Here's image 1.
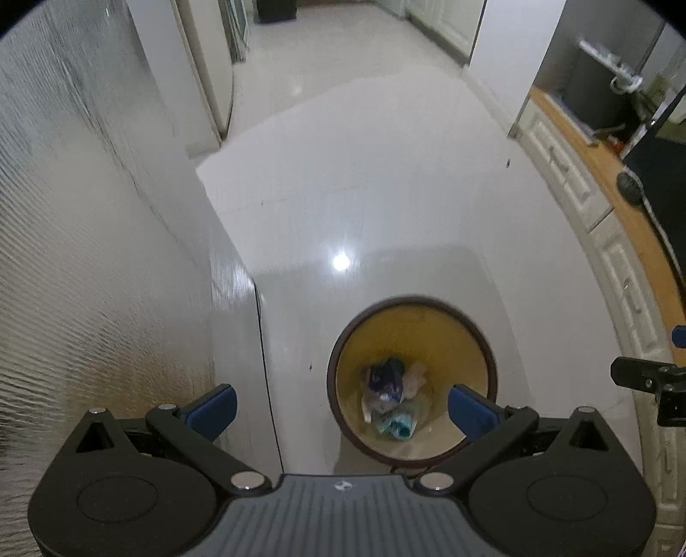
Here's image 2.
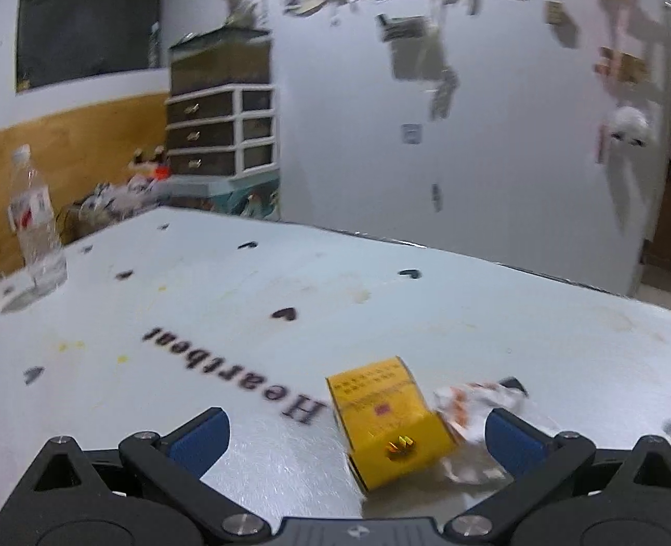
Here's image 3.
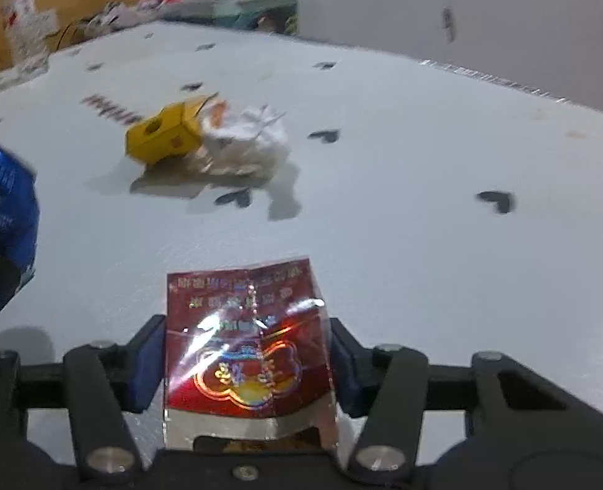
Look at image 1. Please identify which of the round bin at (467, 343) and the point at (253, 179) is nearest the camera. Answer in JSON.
{"result": "round bin at (467, 343)"}
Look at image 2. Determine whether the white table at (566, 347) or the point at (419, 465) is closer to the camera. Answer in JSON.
{"result": "point at (419, 465)"}
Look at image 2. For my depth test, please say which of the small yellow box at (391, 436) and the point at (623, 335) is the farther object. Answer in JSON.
{"result": "point at (623, 335)"}
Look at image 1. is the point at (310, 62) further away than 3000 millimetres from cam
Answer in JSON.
{"result": false}
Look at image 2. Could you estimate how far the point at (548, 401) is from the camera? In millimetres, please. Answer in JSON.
{"result_mm": 268}
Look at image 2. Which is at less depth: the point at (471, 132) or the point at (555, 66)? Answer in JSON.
{"result": "point at (555, 66)"}
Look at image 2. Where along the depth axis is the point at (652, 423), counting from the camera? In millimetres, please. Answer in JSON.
{"result_mm": 225}
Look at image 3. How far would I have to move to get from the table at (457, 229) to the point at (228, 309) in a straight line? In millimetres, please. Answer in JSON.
{"result_mm": 182}
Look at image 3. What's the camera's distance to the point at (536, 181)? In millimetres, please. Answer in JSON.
{"result_mm": 309}
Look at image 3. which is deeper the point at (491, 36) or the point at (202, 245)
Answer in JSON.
{"result": "point at (491, 36)"}
